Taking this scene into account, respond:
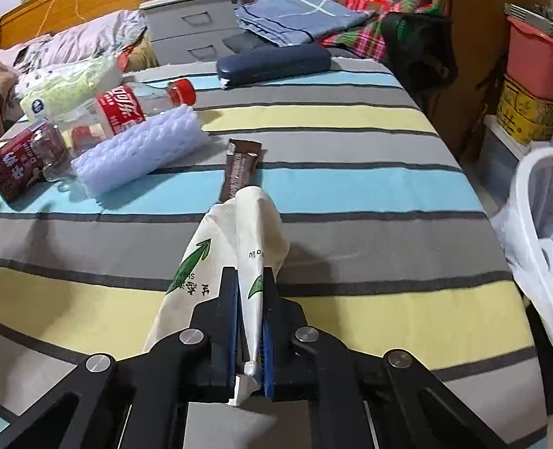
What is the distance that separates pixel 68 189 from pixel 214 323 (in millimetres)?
210

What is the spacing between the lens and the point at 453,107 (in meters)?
0.839

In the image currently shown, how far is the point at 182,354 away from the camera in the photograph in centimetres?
6.9

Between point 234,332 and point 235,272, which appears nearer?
point 234,332

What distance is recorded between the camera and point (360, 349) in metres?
0.129

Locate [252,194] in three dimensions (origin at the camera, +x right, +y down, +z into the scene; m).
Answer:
(-0.010, -0.013, 0.130)

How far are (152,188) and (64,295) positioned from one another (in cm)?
10.1

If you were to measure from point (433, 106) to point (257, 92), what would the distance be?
803mm

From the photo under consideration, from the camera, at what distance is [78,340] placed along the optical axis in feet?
0.419

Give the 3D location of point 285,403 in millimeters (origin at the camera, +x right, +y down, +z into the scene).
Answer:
(6, 77, 113)

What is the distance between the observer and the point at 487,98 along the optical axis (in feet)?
2.612

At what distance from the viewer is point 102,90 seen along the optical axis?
0.305 m

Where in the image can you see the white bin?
(542, 231)

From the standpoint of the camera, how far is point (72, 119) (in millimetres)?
212

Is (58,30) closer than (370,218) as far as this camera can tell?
No

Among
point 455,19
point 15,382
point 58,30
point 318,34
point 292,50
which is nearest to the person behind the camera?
point 15,382

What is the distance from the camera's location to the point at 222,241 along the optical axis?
0.137 meters

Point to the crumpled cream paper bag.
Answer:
(234,251)

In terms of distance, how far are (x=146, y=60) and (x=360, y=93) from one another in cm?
97.0
